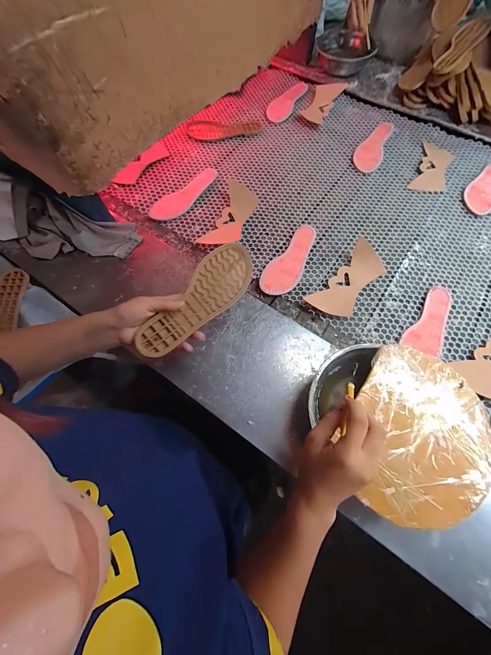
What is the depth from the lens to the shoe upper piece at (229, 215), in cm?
64.7
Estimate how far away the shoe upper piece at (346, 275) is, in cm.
56.8
